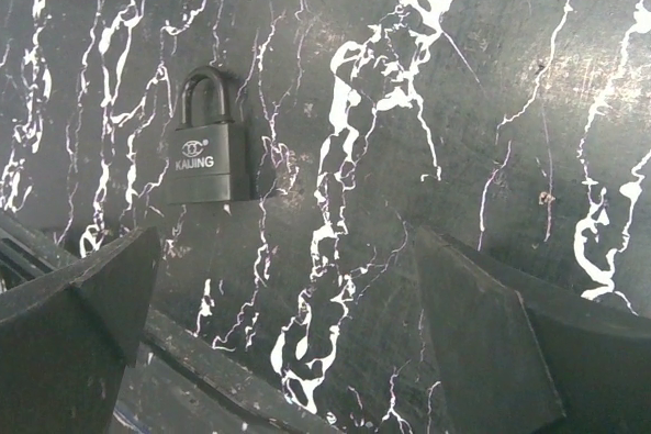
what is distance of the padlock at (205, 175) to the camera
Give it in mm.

Around 287 millimeters.

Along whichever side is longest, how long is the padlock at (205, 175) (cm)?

It measures roughly 8.8 centimeters.

